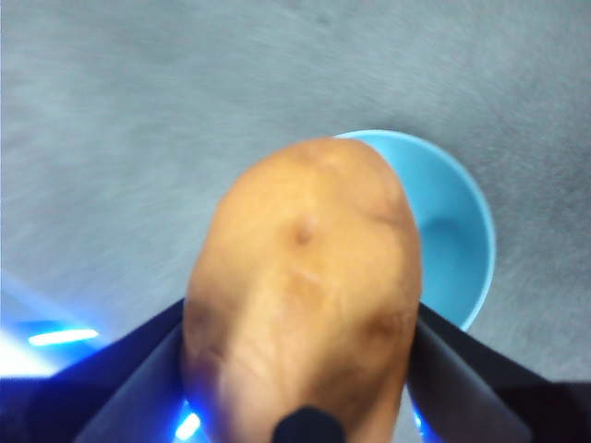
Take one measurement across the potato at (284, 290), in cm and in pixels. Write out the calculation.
True size ≈ 5.4 cm
Endpoints: (187, 290), (420, 290)
Size in pixels = 420 − 187 = 233 px
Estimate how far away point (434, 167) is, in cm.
22.1
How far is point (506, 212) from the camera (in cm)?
26.2
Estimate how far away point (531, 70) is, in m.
0.271
